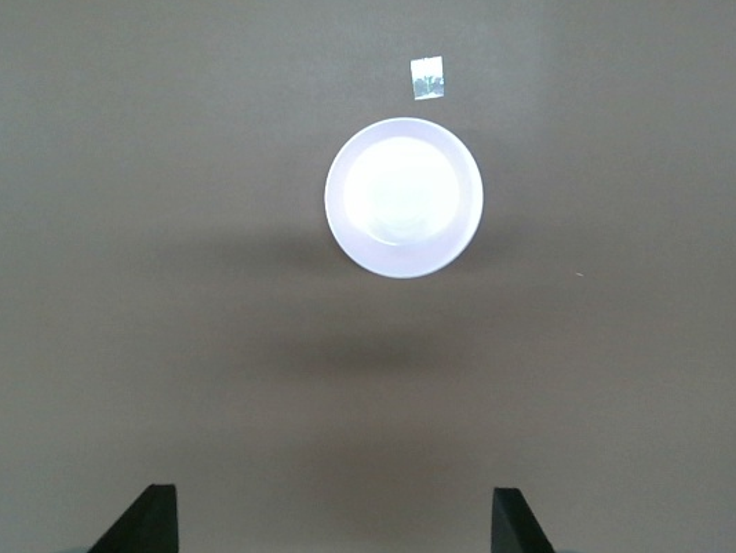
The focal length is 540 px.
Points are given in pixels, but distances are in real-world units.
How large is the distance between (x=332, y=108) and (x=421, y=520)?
398mm

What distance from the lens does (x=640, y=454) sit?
1.655 ft

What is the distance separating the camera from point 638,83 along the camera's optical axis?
42.4cm

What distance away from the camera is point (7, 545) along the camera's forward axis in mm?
535

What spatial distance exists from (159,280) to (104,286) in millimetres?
50

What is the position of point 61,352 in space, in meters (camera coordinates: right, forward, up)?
(-0.280, 0.484, -0.069)

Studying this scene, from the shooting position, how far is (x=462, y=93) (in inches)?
16.88

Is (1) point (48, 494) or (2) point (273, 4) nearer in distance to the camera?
(2) point (273, 4)

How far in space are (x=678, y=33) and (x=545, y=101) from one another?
0.11m

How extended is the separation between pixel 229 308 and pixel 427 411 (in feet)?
0.67

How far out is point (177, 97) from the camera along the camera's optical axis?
0.43 meters

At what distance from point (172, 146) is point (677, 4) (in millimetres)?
409

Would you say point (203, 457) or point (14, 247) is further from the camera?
point (203, 457)

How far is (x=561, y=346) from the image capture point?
0.48 metres

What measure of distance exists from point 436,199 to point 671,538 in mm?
424

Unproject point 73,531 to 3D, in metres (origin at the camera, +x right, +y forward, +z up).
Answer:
(-0.299, 0.531, -0.259)

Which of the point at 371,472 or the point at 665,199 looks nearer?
the point at 665,199

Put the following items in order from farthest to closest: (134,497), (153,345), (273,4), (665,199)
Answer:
(134,497) → (153,345) → (665,199) → (273,4)

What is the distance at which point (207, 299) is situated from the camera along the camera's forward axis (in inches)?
18.53

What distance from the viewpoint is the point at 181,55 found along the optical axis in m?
0.42

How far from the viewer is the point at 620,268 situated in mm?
461

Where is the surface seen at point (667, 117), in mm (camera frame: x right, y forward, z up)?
(241, 431, 128)

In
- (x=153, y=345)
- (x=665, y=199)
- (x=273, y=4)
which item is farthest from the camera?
(x=153, y=345)
